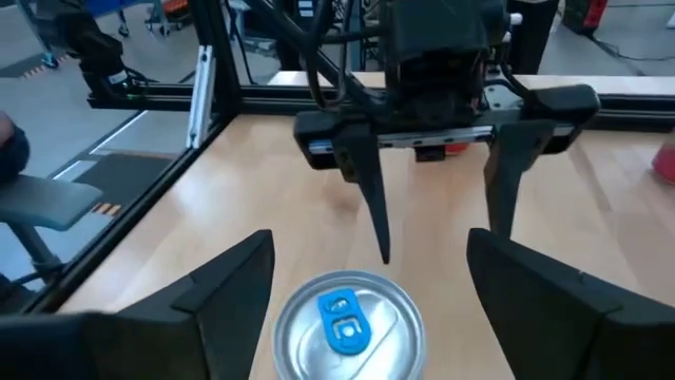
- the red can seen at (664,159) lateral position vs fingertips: right: 12.9 inches
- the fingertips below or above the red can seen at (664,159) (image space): below
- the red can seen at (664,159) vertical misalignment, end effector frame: down: 1.5 inches
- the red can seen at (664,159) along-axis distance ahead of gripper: 9.5 inches
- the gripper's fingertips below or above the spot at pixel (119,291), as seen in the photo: above
